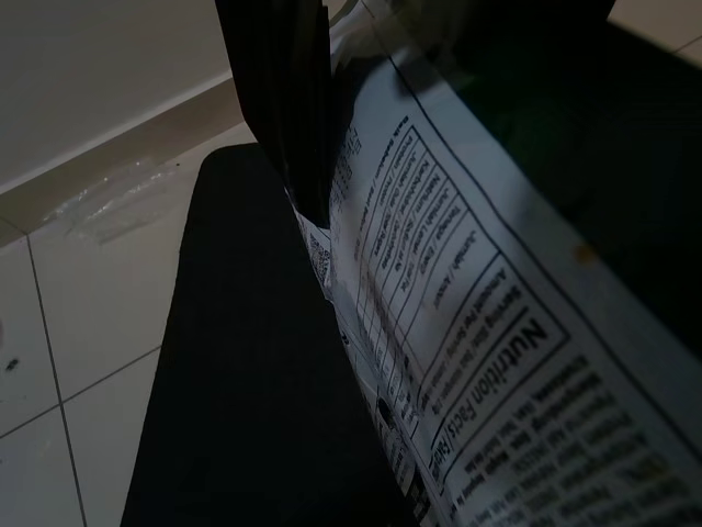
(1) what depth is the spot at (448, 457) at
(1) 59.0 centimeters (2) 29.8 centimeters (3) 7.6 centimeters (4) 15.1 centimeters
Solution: 3
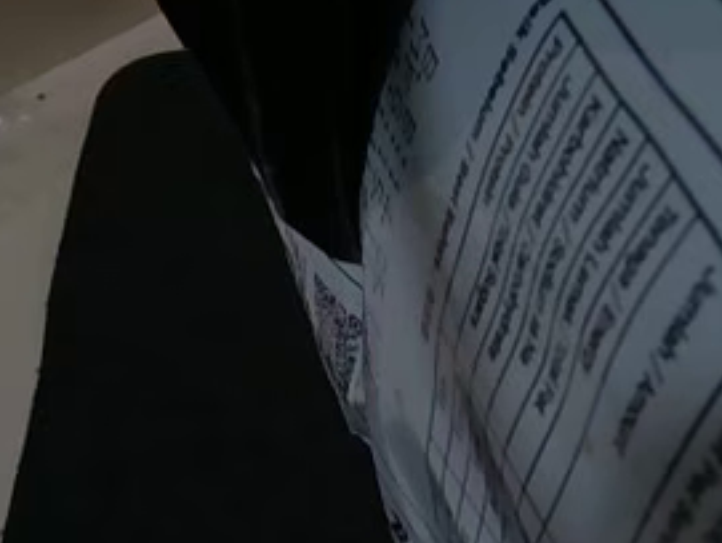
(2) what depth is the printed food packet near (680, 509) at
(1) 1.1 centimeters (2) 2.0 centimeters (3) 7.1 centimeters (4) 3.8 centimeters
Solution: 3
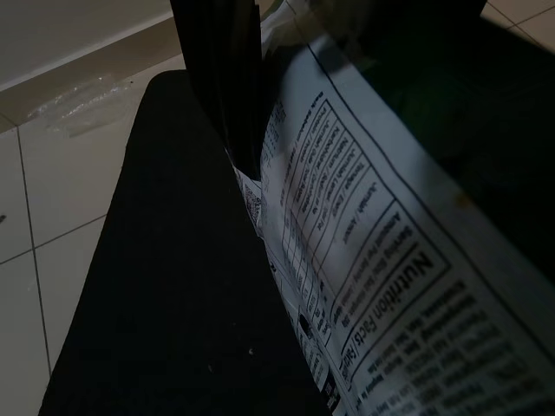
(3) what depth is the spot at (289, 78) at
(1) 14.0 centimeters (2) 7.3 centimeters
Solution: 2
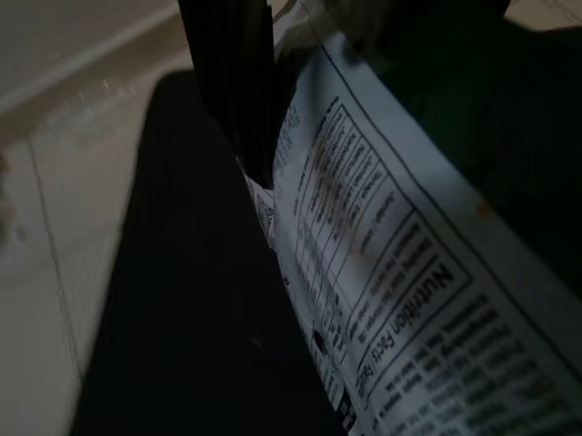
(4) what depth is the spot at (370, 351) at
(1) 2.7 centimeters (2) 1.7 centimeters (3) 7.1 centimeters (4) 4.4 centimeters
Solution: 3
